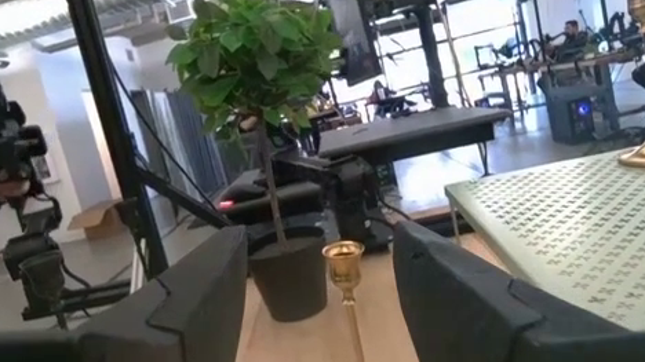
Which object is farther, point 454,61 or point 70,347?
point 454,61

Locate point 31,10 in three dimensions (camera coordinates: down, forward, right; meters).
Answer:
(-1.688, 4.062, -2.878)

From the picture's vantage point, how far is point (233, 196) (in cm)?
113.5

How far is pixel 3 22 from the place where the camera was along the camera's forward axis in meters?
4.04

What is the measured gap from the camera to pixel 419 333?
0.308ft

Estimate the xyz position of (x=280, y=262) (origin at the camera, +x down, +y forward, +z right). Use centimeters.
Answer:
(10.3, 56.6, -5.4)

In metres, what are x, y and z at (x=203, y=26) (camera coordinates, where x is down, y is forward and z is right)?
(-0.175, 0.488, -0.136)

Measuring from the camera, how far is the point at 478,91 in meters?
4.79

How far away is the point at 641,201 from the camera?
341mm

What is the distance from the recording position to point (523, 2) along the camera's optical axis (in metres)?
4.62

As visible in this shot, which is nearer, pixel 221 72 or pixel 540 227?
pixel 540 227

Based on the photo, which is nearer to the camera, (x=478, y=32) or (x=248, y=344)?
(x=248, y=344)

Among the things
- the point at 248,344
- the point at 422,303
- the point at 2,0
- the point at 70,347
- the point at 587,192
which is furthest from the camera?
the point at 2,0

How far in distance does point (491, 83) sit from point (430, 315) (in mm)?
5054

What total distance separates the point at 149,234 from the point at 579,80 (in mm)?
4612

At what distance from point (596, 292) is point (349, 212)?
0.54m

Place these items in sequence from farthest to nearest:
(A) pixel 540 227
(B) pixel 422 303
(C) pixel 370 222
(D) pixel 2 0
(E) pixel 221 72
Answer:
(D) pixel 2 0
(C) pixel 370 222
(E) pixel 221 72
(A) pixel 540 227
(B) pixel 422 303

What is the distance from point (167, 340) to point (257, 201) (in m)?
1.04

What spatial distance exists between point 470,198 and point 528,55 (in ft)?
15.67

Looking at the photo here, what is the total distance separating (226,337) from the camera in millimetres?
79

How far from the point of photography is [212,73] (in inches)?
18.78

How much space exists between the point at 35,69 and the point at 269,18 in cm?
530.8

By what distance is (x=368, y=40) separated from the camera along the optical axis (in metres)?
1.03
